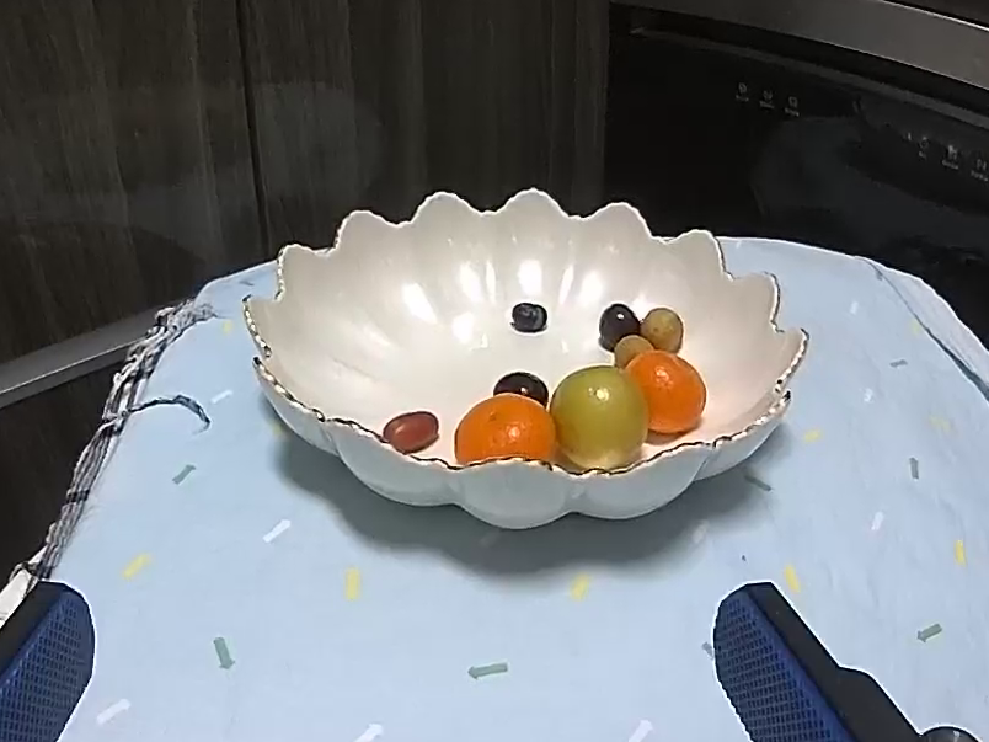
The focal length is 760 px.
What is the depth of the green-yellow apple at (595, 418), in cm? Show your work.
Actual size: about 4.5 cm
Edge pixels: (551, 418), (647, 418)
Apparent size = 647 - 551 = 96 px
Depth = focal length * actual size / apparent size = 760 * 4.5 / 96 = 35.6 cm
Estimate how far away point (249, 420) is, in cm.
40.6
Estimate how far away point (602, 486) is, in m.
0.277
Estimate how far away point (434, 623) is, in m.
0.289
